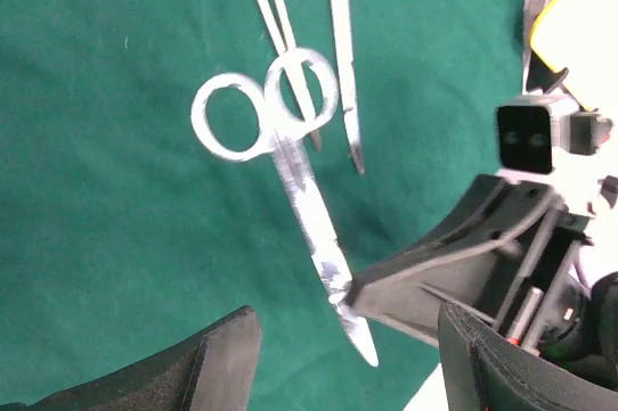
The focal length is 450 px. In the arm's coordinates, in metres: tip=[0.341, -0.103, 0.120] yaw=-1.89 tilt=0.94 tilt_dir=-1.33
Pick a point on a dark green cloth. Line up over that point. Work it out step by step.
Dark green cloth: at (138, 236)
Spot straight below the gripper: (187, 240)
Gap right in the picture ~ -0.022 m
Gap up in the picture ~ 0.009 m
Picture right, in the arm's axes = (cos(yaw), sin(yaw)) = (cos(-1.89), sin(-1.89)) = (-0.314, -0.949)
Picture up, in the arm's axes = (-sin(yaw), cos(yaw)) = (0.949, -0.314)
Move = gap right * picture right + gap up * picture up = -0.022 * (-0.314, -0.949) + 0.009 * (0.949, -0.314) = (0.015, 0.018) m
New position = tip + move = (0.341, -0.103) + (0.015, 0.018) = (0.356, -0.085) m
Length of the move = sqrt(0.015**2 + 0.018**2) = 0.023 m
Lined up to begin with (within 0.02 m)? 0.023 >= 0.02, so no
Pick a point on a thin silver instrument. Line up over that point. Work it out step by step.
Thin silver instrument: at (282, 39)
Spot straight below the gripper: (187, 240)
Gap right in the picture ~ 0.063 m
Gap up in the picture ~ 0.086 m
Picture right, in the arm's axes = (cos(yaw), sin(yaw)) = (cos(-1.89), sin(-1.89)) = (-0.314, -0.949)
Picture up, in the arm's axes = (-sin(yaw), cos(yaw)) = (0.949, -0.314)
Move = gap right * picture right + gap up * picture up = 0.063 * (-0.314, -0.949) + 0.086 * (0.949, -0.314) = (0.062, -0.087) m
New position = tip + move = (0.341, -0.103) + (0.062, -0.087) = (0.403, -0.190) m
Length of the move = sqrt(0.062**2 + (-0.087)**2) = 0.107 m
Lined up to begin with (within 0.02 m)? 0.107 >= 0.02, so no
